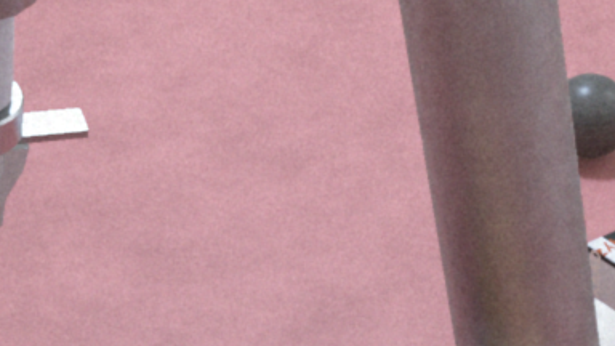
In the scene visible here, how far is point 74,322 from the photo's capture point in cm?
138.1

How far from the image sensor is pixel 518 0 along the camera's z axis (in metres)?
0.943

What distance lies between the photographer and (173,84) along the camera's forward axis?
166.9 cm

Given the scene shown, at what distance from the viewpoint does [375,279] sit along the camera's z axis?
4.620ft

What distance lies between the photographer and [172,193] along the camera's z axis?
1521 mm

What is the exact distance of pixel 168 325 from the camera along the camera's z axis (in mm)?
1372

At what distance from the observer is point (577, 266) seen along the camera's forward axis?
3.355 feet

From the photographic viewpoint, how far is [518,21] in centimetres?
94.7

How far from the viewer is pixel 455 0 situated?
3.086 feet
